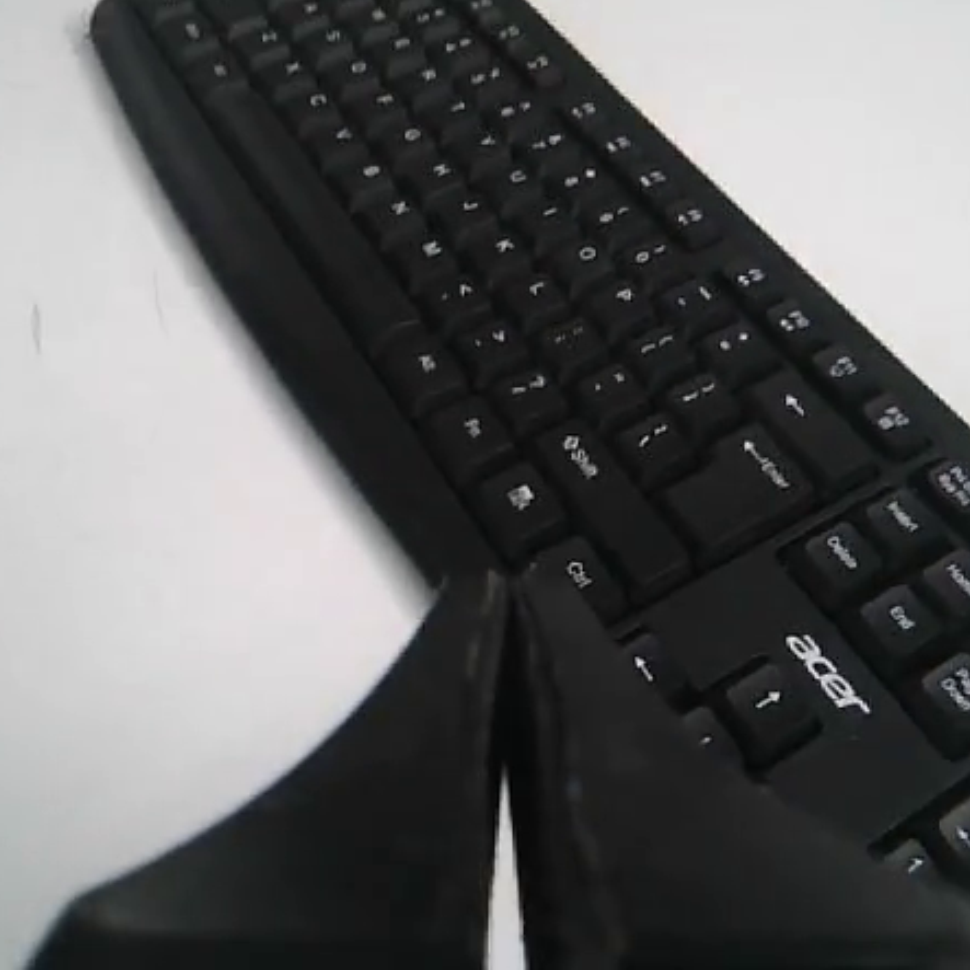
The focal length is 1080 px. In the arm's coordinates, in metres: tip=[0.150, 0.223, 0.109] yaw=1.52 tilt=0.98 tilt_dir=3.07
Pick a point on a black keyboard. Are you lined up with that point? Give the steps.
Black keyboard: at (555, 355)
Where the gripper would land if lowered straight down: (462, 923)
Gap right in the image ≈ 0.021 m
Gap up in the image ≈ 0.135 m
Image right, in the arm's axes = (cos(yaw), sin(yaw)) = (cos(1.52), sin(1.52)) = (0.051, 0.999)
Image up, in the arm's axes = (-sin(yaw), cos(yaw)) = (-0.999, 0.051)
Move = gap right × image right + gap up × image up = 0.021 × (0.051, 0.999) + 0.135 × (-0.999, 0.051) = (-0.134, 0.028) m
Target = tip + move = (0.150, 0.223) + (-0.134, 0.028) = (0.016, 0.251) m
Length of the move = √((-0.134)² + 0.028²) = 0.137 m
Lined up (within 0.02 m)? 0.137 ≥ 0.02, so no
